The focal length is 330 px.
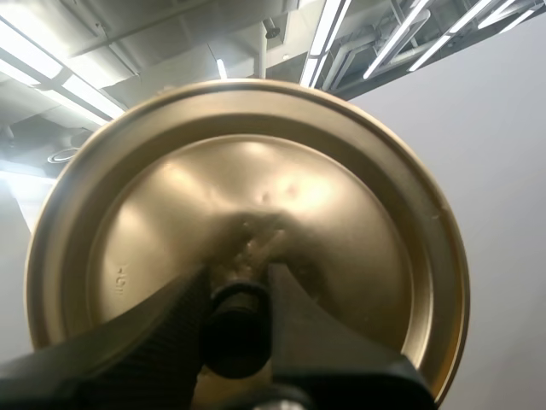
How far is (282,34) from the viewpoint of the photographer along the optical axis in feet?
11.673

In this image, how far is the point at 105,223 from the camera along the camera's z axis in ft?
0.477

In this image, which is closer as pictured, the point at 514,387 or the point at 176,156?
the point at 176,156

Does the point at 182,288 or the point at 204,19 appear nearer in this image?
the point at 182,288

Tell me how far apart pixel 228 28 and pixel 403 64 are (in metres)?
3.523

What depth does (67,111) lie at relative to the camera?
2584 millimetres

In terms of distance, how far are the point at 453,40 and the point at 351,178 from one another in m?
5.944

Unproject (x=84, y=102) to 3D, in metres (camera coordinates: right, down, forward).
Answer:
(-1.281, -0.673, 2.169)

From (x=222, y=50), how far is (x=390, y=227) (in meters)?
3.499

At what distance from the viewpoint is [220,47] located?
307.9 centimetres

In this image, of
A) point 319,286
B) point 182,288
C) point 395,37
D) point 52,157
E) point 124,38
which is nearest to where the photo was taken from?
point 182,288

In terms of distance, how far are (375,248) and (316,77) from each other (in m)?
3.697

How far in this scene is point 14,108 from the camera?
7.577 ft

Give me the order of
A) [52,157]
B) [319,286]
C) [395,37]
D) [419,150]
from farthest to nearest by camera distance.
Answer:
[395,37]
[52,157]
[419,150]
[319,286]

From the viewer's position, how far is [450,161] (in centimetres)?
51.5

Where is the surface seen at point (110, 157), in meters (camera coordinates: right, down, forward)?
(-0.071, -0.020, 0.140)

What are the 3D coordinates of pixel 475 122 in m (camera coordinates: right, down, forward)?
(0.309, -0.128, 0.517)

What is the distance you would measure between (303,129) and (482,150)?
0.489 m

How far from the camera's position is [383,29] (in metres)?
4.160

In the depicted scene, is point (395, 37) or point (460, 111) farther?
point (395, 37)

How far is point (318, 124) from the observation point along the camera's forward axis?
0.141 m

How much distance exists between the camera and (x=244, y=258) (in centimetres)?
14.2

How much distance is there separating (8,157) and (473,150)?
343.7 cm
